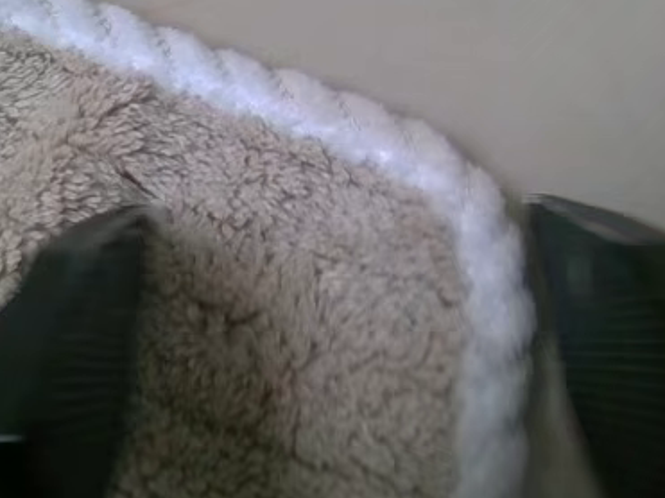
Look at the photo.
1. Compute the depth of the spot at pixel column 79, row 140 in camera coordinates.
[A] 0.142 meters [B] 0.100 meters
[B] 0.100 meters
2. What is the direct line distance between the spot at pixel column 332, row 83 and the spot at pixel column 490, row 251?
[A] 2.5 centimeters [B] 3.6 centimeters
[B] 3.6 centimeters
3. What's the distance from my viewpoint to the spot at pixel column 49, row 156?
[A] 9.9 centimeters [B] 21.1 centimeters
[A] 9.9 centimeters
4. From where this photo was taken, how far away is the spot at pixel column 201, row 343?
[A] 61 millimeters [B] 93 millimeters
[B] 93 millimeters
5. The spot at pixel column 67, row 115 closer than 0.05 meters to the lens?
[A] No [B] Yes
[A] No
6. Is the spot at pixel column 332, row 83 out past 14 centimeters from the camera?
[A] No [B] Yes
[A] No
